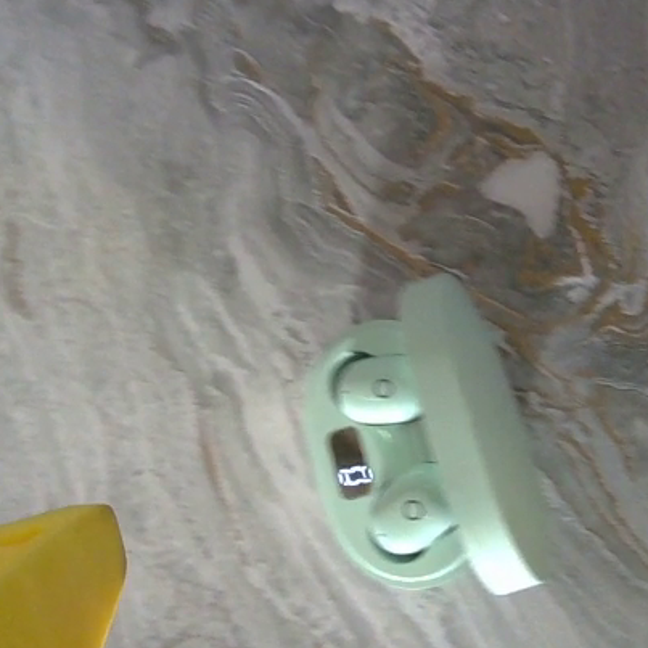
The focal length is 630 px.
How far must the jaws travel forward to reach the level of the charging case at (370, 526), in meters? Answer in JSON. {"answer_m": 0.034}
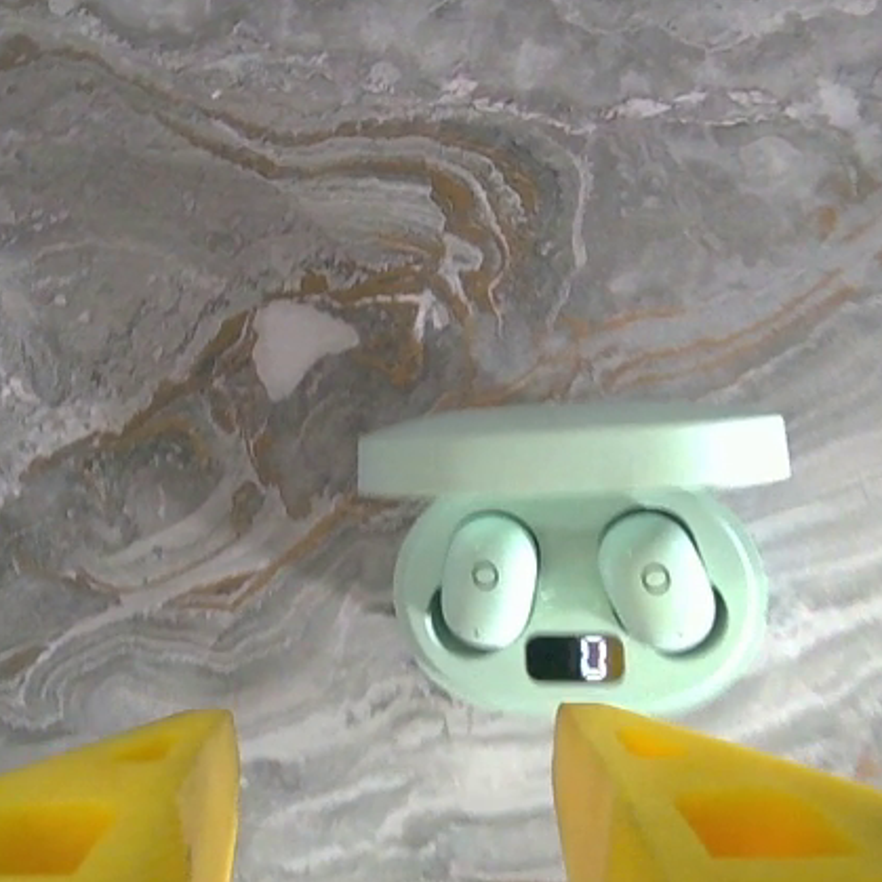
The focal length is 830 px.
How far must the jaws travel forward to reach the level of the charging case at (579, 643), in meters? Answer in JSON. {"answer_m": 0.038}
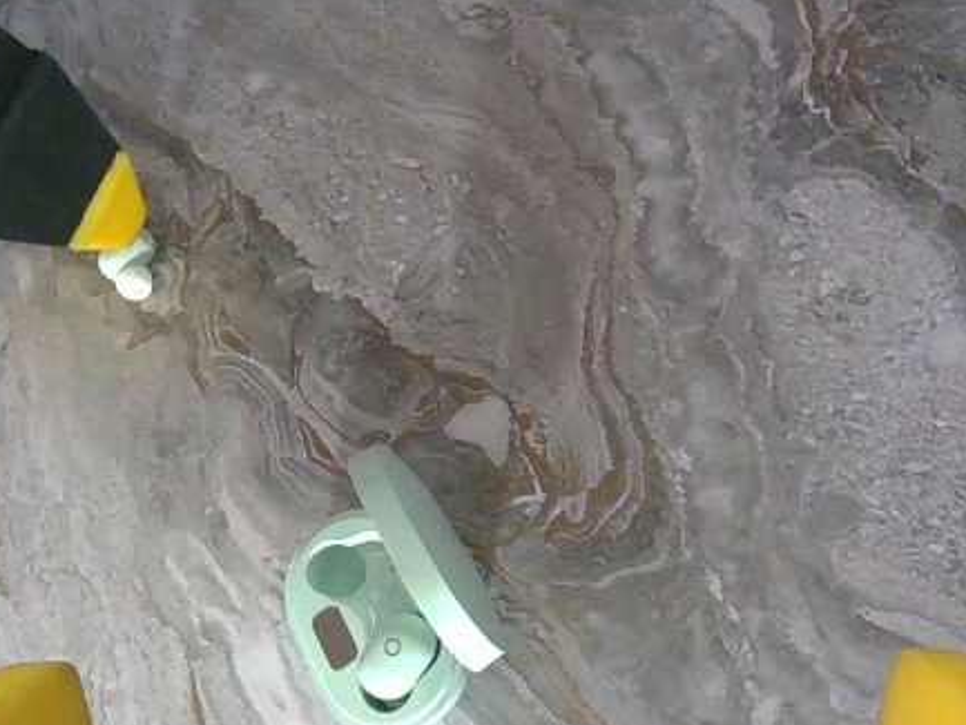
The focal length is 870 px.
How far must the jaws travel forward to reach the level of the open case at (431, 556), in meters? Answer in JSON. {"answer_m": 0.083}
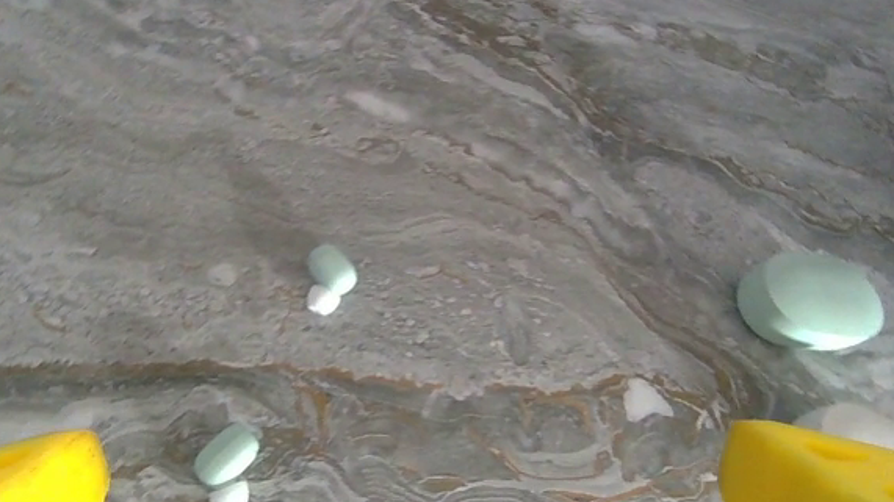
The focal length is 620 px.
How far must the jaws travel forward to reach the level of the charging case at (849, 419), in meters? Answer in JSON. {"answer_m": 0.120}
